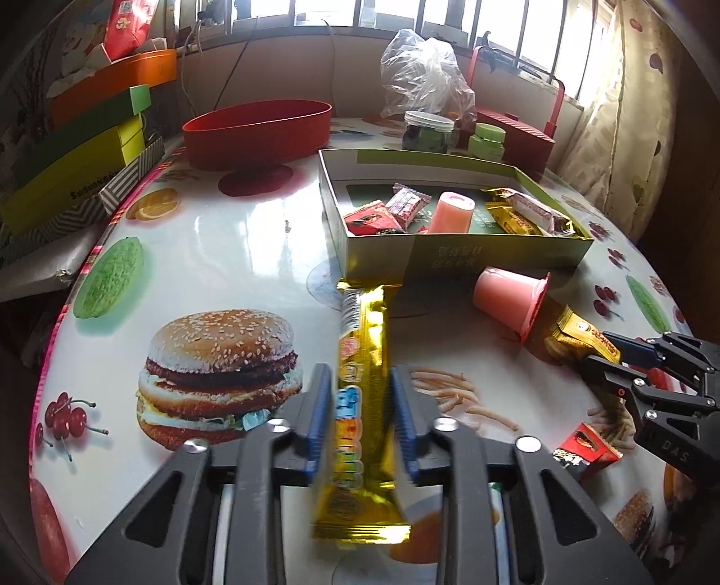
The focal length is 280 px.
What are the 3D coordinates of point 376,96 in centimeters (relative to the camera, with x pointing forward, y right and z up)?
(49.6, 4.3, 46.4)

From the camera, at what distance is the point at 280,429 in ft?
0.25

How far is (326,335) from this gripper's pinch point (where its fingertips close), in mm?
30

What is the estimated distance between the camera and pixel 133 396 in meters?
0.11

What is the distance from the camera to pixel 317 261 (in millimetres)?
184

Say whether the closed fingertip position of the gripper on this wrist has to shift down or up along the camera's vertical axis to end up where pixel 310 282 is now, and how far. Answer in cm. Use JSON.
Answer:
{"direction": "up", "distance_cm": 4.7}

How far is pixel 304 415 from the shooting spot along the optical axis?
8.5 centimetres

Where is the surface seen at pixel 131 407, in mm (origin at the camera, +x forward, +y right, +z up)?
(103, -121, -56)

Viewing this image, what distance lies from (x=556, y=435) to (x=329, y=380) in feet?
0.44

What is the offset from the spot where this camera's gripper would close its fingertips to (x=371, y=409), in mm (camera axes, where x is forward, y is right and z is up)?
(-31, 5, -6)

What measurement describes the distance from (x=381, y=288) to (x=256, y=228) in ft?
0.39

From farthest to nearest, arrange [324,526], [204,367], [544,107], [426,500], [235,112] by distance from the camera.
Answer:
[544,107] > [235,112] > [204,367] > [426,500] > [324,526]

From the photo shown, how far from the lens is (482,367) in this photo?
0.14 meters

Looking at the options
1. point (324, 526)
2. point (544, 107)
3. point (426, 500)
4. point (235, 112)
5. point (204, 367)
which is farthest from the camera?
point (544, 107)

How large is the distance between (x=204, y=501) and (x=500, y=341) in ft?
0.55

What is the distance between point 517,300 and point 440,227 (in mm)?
74

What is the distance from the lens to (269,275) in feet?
0.56

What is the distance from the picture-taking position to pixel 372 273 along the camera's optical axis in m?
0.17

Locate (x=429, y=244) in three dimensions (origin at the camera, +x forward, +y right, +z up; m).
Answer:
(0.157, 0.042, 0.034)

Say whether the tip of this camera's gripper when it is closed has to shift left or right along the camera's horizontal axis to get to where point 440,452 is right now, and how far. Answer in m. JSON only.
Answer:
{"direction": "right", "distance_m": 0.024}

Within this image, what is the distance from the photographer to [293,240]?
19.6 centimetres

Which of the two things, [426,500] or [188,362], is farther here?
[188,362]

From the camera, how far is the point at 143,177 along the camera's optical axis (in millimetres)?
285

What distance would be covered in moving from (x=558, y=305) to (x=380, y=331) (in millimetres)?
160

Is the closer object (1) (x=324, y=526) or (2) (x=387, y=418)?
(1) (x=324, y=526)

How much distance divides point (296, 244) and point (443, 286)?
10.7 cm
